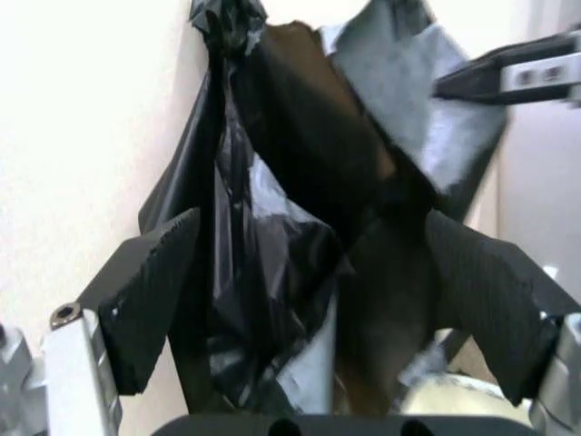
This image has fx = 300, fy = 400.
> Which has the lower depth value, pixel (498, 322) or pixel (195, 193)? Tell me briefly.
The closer one is pixel (498, 322).
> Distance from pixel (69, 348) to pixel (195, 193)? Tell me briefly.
Close to 22.6 centimeters.
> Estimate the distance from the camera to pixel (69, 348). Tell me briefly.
Its depth is about 6.2 centimeters.
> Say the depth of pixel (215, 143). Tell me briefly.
The camera is 28.9 centimeters from pixel (215, 143).
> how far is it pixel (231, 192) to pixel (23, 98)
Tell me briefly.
Somewhere around 18.1 centimeters.
